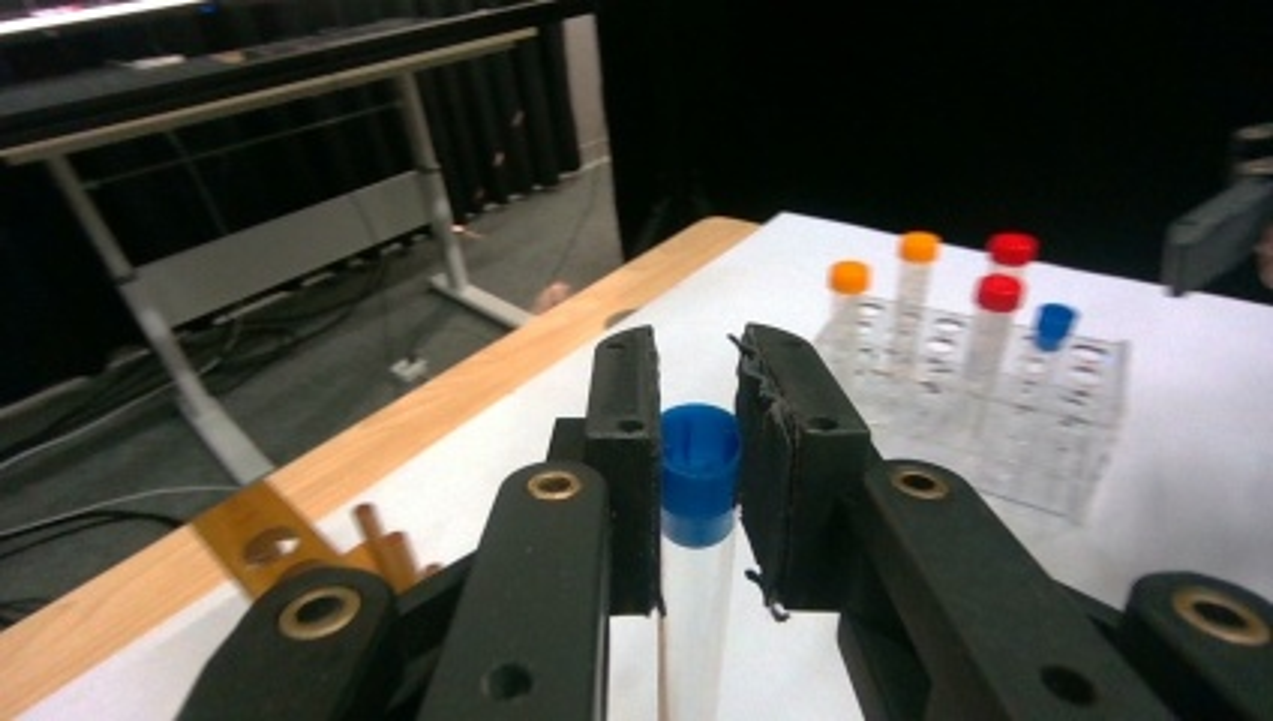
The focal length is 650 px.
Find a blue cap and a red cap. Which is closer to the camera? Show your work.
Blue cap: pixel (701, 428), depth ≈ 9.5 cm
Red cap: pixel (1001, 286), depth ≈ 31.2 cm
Comparison: 9.5 < 31.2
Closer: blue cap
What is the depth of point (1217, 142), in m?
0.81
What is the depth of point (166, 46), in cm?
160.5
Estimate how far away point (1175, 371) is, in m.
0.44
